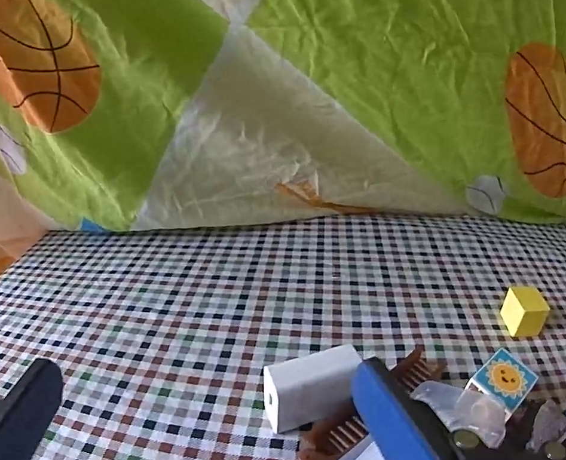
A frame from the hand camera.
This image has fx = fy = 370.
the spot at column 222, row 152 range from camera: 12.8 inches
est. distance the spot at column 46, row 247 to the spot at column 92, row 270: 3.8 inches
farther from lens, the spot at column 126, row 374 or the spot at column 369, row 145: the spot at column 369, row 145
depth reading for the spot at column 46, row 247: 13.6 inches
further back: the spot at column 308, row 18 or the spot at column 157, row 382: the spot at column 308, row 18
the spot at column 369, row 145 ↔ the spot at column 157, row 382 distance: 10.7 inches
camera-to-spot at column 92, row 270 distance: 11.9 inches
